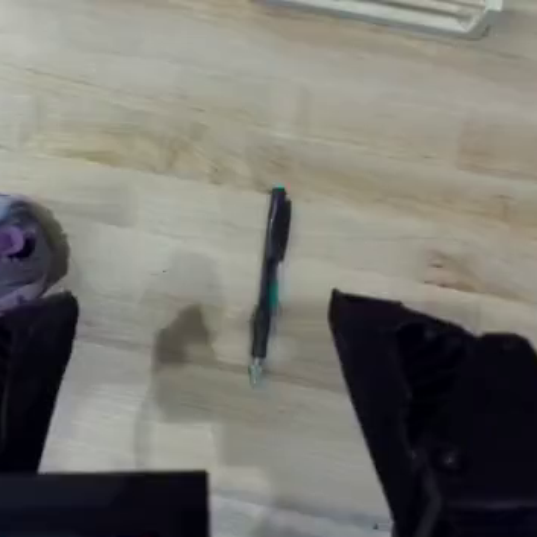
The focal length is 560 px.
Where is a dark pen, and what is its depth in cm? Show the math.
Pixel: (279, 210)
Opposite edges: (254, 385), (283, 188)
Apparent size = sqrt((283 - 254)**2 + (385 - 188)**2) = 199 px
Physical size ~ 14.8 cm
Distance = focal length * physical size / apparent size = 560 * 14.8 / 199 = 41.6 cm
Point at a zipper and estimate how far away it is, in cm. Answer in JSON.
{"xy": [2, 245], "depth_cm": 34.7}
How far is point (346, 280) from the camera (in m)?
0.416
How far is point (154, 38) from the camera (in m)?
0.446
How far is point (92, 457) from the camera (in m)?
0.407
